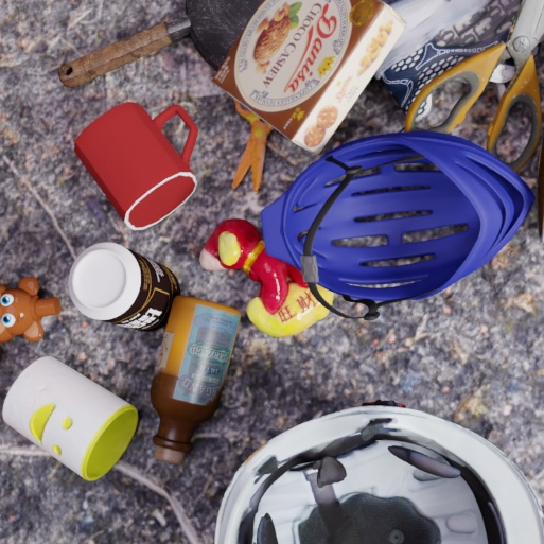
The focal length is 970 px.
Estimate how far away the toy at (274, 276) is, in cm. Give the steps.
Opposite edges: (216, 226), (306, 329)
Actual size: about 13.2 cm
Size in the image = sqrt((306 - 216)^2 + (329 - 226)^2) = 137 px
Depth = focal length * actual size / size in the image = 970 * 13.2 / 137 = 93.5 cm
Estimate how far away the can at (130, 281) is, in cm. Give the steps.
Opposite edges: (72, 266), (170, 311)
Actual size: about 10.4 cm
Size in the image = sqrt((170 - 72)^2 + (311 - 266)^2) = 108 px
Depth = focal length * actual size / size in the image = 970 * 10.4 / 108 = 93.4 cm
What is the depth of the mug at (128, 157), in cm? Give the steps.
Opposite edges: (110, 108), (179, 206)
Actual size: about 12.0 cm
Size in the image = sqrt((179 - 110)^2 + (206 - 108)^2) = 120 px
Depth = focal length * actual size / size in the image = 970 * 12.0 / 120 = 97.0 cm
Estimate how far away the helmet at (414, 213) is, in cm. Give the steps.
Opposite edges: (314, 287), (468, 140)
Actual size: about 18.3 cm
Size in the image = sqrt((468 - 314)^2 + (287 - 140)^2) = 213 px
Depth = focal length * actual size / size in the image = 970 * 18.3 / 213 = 83.3 cm
